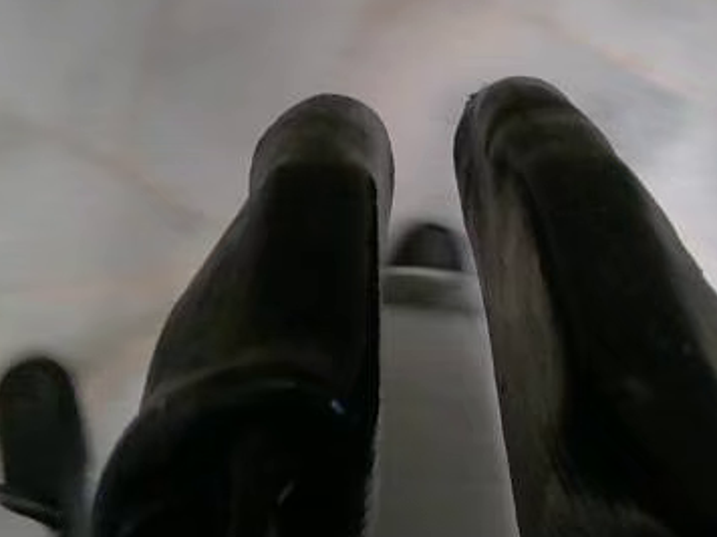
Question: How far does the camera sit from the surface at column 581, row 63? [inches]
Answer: Roughly 24.4 in.

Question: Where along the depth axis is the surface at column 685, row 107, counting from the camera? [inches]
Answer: About 24.4 in from the camera.

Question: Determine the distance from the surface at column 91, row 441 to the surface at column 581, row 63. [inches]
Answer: My estimate is 19.7 in.

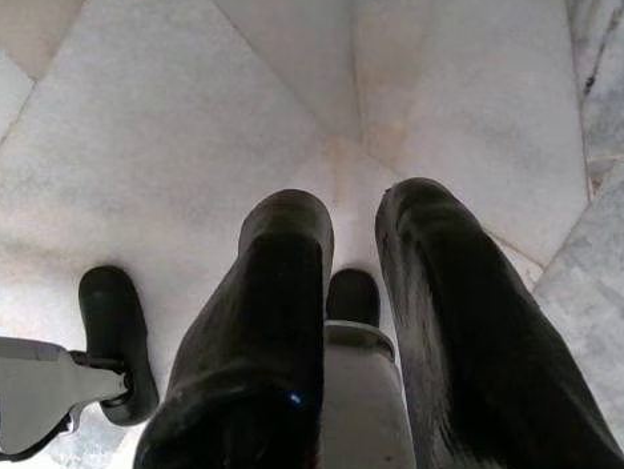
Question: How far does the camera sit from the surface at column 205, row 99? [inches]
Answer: Roughly 26.2 in.

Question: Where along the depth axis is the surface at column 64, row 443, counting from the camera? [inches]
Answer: About 27.0 in from the camera.

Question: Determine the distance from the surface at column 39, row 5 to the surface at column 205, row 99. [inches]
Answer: My estimate is 9.2 in.

